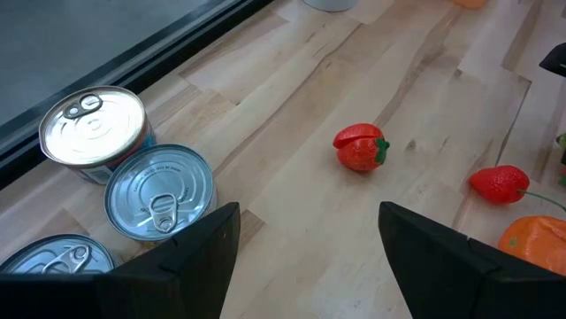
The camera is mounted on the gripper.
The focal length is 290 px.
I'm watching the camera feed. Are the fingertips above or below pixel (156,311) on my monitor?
above
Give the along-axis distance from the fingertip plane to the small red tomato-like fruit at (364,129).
~163 mm
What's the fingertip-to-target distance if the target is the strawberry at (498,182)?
~237 mm
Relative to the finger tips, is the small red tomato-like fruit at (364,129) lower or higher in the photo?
higher
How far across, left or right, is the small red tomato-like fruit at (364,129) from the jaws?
right by 63 mm
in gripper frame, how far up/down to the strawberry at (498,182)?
down by 50 mm
